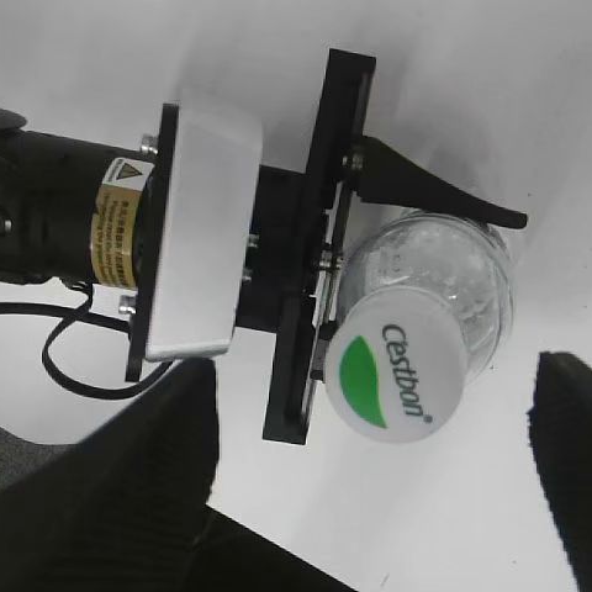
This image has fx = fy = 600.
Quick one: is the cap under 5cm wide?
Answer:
yes
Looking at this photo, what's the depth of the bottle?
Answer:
13.2cm
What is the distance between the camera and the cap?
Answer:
12.8cm
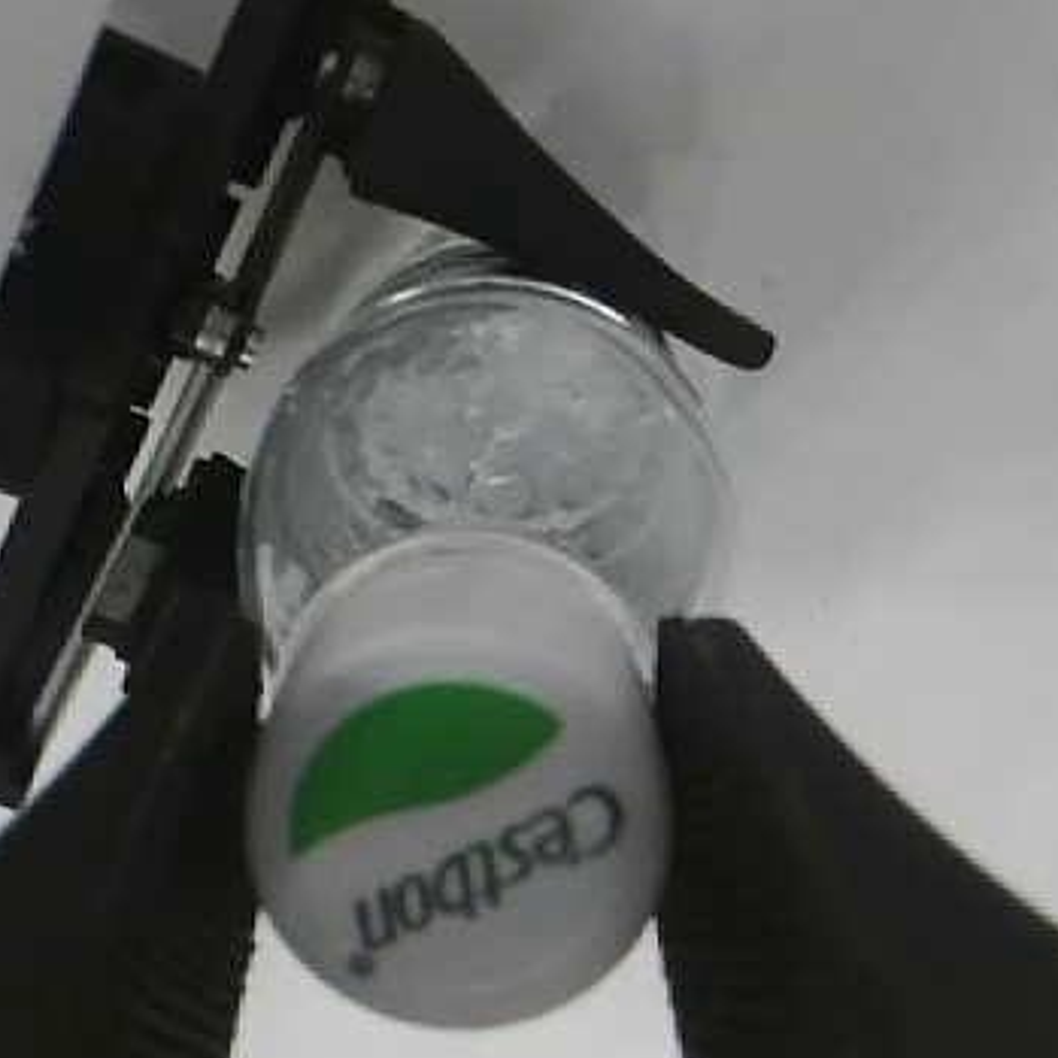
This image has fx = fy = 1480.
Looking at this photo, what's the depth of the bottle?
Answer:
16.6cm
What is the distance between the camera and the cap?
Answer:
10.4cm
